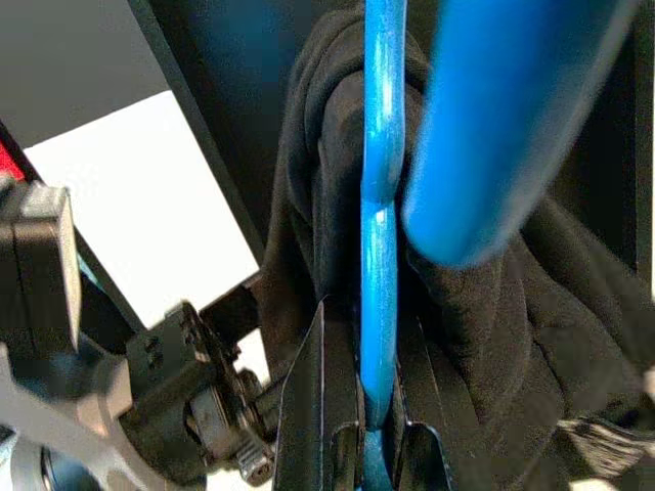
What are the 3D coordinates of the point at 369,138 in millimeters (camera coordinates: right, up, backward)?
(7, 16, -65)

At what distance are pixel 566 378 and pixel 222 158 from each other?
2.392 feet

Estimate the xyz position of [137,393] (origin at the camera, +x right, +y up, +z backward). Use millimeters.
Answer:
(-62, -50, -136)

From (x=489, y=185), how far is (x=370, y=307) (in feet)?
0.089

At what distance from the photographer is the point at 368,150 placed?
6.5 cm

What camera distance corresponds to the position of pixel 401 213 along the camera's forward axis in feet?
0.221

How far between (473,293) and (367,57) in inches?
1.83

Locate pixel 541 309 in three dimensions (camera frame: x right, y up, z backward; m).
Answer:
(0.059, -0.019, -0.115)

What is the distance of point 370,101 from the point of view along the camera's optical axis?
0.221ft

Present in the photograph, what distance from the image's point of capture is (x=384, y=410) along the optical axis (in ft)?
0.222

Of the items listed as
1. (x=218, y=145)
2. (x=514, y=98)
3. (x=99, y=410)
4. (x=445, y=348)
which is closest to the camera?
(x=514, y=98)

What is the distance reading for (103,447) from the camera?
125mm

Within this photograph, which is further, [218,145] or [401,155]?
[218,145]

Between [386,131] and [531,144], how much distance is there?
0.071 ft

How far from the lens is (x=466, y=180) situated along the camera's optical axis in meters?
0.065

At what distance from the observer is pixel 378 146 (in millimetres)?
66

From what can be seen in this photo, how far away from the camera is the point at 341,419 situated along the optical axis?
0.067 metres

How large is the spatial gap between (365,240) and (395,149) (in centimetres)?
1.6

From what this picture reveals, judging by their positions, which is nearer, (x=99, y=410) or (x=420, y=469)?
(x=420, y=469)

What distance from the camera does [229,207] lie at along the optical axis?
0.792 m

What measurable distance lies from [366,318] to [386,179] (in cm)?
2.3

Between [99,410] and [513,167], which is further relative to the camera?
[99,410]

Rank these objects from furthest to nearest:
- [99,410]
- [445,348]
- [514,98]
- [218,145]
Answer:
[218,145], [99,410], [445,348], [514,98]
